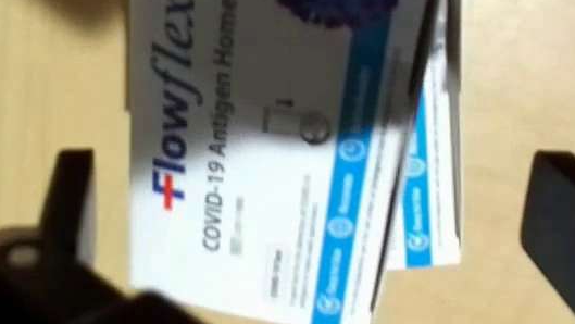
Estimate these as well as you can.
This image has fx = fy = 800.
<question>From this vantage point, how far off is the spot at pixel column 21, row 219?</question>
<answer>0.313 metres</answer>
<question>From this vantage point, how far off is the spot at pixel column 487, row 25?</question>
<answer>0.273 metres</answer>
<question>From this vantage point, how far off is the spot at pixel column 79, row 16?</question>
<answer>0.269 metres</answer>
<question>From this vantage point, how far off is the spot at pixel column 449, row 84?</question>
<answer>0.216 metres</answer>
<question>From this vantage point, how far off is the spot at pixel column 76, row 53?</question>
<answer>0.276 metres</answer>
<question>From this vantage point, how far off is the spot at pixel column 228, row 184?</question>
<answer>0.198 metres</answer>
